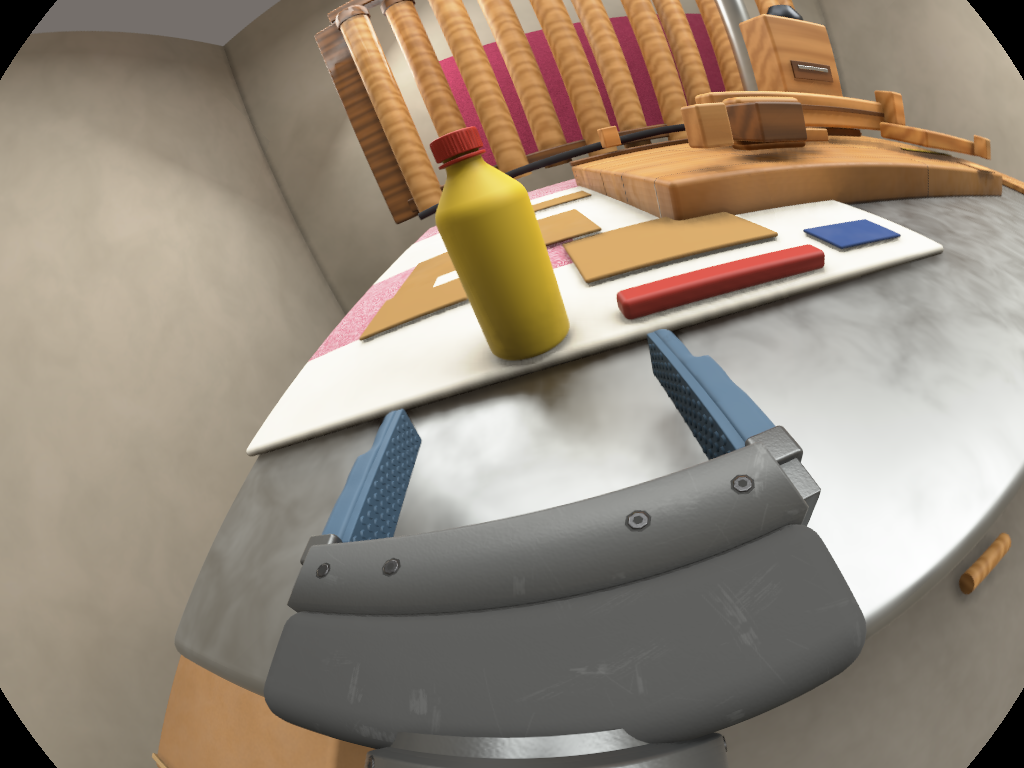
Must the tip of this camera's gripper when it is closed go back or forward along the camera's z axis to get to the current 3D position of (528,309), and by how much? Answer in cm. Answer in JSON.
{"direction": "forward", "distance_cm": 3.1}

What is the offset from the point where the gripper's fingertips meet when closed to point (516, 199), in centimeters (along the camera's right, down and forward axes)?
(-0.4, -9.3, 0.4)

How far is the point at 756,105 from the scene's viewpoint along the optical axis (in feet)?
0.805

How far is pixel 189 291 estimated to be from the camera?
102.4 centimetres

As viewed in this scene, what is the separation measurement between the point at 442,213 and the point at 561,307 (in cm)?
8.4

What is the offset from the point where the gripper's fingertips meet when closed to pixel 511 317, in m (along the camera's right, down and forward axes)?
(-0.006, -0.038, 0.032)

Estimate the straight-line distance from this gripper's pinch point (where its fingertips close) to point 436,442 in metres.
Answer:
0.068

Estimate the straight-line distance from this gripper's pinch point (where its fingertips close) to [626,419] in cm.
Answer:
4.9

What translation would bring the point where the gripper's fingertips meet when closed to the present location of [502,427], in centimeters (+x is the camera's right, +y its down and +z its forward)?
(-1.1, 1.9, 3.1)

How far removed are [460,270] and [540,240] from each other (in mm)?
45

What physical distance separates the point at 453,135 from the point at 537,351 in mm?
124

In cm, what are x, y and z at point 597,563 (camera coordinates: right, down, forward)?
(1.4, 3.0, 5.3)

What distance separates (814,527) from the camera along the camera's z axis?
0.277 ft

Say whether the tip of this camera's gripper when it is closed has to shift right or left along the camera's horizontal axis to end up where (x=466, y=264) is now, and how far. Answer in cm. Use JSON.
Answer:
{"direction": "left", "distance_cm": 2.9}

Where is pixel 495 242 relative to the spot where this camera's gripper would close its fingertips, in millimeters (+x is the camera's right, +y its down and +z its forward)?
(-14, -71, 9)

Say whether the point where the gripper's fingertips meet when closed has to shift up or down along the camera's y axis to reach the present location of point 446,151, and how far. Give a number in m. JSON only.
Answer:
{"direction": "up", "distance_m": 0.116}

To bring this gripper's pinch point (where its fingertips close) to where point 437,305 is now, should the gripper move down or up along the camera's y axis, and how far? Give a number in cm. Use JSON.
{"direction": "up", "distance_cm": 7.6}

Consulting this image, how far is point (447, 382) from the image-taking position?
216 mm

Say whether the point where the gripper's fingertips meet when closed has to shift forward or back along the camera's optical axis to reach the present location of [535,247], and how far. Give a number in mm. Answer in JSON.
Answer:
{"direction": "forward", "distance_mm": 20}

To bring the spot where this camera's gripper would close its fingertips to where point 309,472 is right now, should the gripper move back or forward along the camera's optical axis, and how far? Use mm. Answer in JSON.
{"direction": "forward", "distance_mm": 57}
